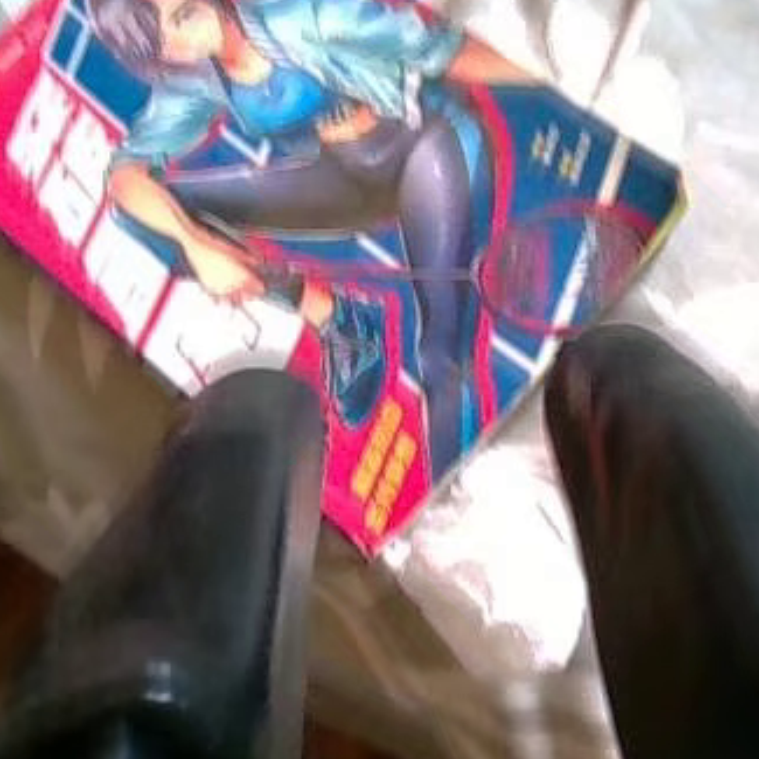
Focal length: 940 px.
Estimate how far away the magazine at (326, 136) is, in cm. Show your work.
True size ≈ 14.6 cm
Endpoints: (137, 352), (433, 15)
Size in pixels = sqrt((433 - 137)^2 + (352 - 15)^2) = 449 px
Depth = focal length * true size / size in pixels = 940 * 14.6 / 449 = 30.6 cm
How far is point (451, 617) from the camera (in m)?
0.285
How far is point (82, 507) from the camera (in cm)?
31.5
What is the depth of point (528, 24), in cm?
31.3
